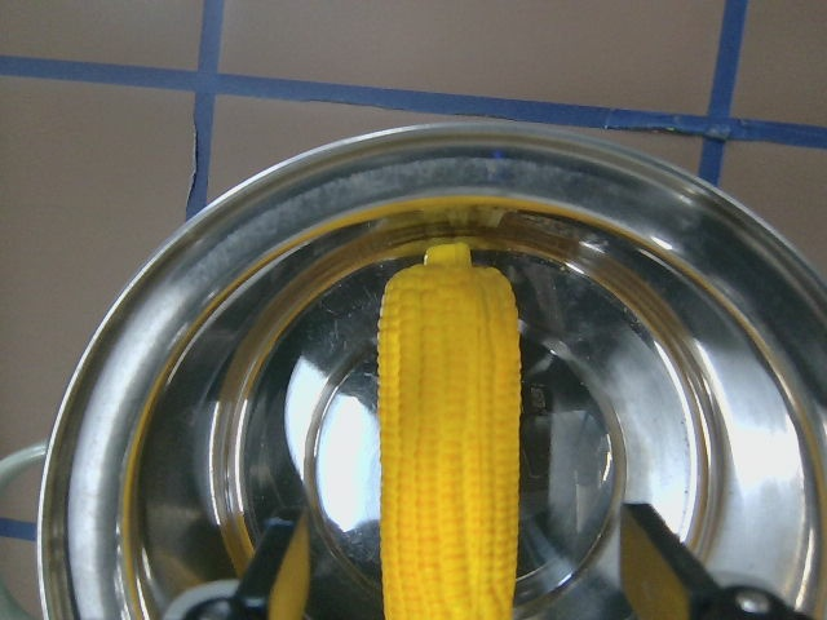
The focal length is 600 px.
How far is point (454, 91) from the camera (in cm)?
27.9
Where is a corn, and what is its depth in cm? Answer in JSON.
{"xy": [449, 336], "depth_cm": 19.5}
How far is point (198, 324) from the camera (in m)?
0.171
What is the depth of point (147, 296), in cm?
16.1
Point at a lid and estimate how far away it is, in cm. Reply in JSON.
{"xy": [220, 410], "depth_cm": 22.1}
